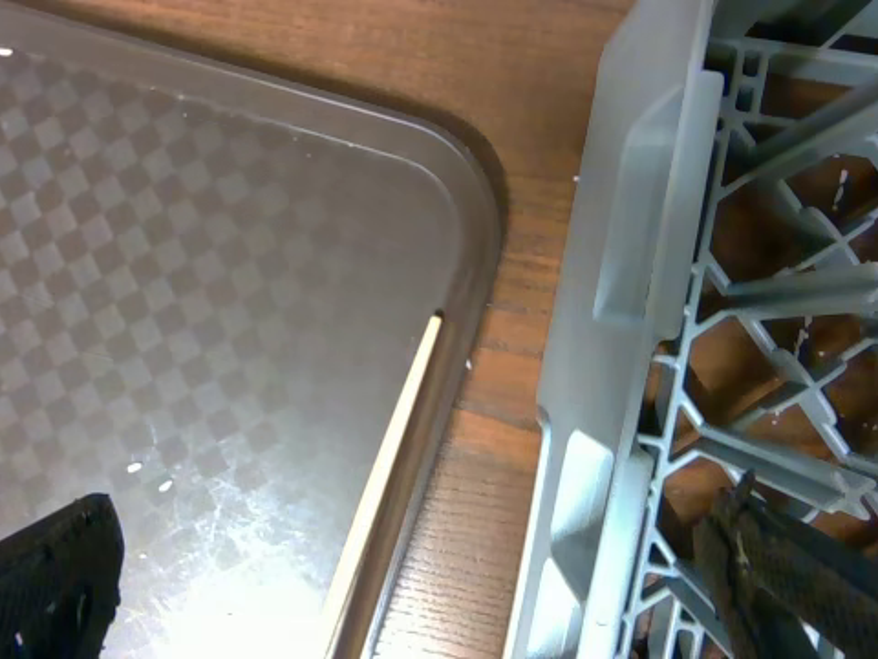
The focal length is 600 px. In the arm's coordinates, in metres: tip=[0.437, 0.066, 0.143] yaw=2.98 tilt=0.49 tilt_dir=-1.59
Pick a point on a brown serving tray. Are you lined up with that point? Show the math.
Brown serving tray: at (156, 240)
Spot straight below the gripper: (429, 433)
Error right in the image ≈ -0.116 m
Error up in the image ≈ 0.079 m
Image right, in the arm's axes = (cos(yaw), sin(yaw)) = (cos(2.98), sin(2.98)) = (-0.987, 0.161)
Image up, in the arm's axes = (-sin(yaw), cos(yaw)) = (-0.161, -0.987)
Move = error right × image right + error up × image up = -0.116 × (-0.987, 0.161) + 0.079 × (-0.161, -0.987) = (0.102, -0.097) m
New position = tip + move = (0.437, 0.066) + (0.102, -0.097) = (0.539, -0.031) m
Length of the move = √(0.102² + (-0.097)²) = 0.141 m
Lined up (within 0.02 m)? 0.141 ≥ 0.02, so no
